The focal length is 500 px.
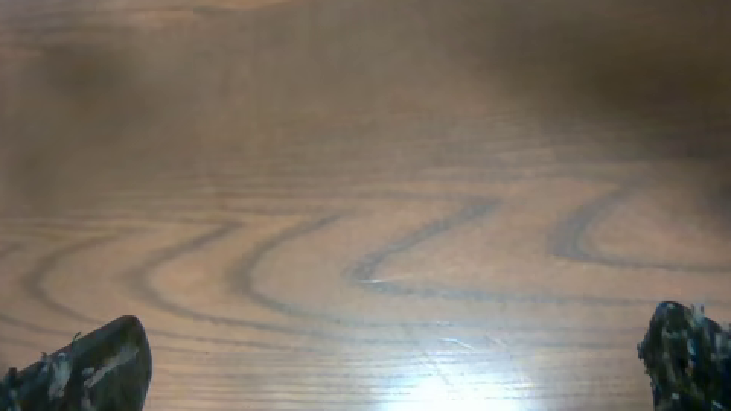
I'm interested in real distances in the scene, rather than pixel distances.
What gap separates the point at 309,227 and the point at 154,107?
0.596ft

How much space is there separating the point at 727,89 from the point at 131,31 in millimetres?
468

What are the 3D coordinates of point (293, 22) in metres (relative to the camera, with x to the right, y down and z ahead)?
(-0.058, -0.148, 0.394)

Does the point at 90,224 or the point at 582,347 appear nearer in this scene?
the point at 582,347

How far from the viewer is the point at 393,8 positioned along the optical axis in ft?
1.209

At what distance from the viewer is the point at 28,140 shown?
0.466 meters

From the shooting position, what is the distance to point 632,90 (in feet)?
1.016

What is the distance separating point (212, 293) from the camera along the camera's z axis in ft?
1.271

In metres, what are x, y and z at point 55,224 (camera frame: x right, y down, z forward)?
(-0.272, 0.016, 0.444)

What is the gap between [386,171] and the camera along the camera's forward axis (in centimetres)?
35.5

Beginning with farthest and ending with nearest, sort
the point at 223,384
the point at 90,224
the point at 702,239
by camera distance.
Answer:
the point at 90,224 > the point at 223,384 > the point at 702,239

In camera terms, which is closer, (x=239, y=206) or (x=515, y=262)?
(x=515, y=262)

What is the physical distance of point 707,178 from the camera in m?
0.291

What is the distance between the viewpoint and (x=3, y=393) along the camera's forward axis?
0.226 feet

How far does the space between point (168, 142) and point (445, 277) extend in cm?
25.5

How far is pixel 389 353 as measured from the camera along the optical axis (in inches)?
13.39

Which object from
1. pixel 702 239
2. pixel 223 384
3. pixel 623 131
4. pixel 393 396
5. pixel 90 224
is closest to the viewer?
pixel 702 239

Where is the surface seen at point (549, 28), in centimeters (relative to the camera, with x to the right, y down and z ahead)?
(12.7, -12.3, 33.1)

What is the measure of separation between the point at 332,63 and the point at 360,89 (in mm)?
32

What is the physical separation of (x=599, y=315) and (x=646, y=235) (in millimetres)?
58

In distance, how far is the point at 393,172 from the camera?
354 millimetres

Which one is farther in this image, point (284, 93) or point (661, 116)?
point (284, 93)
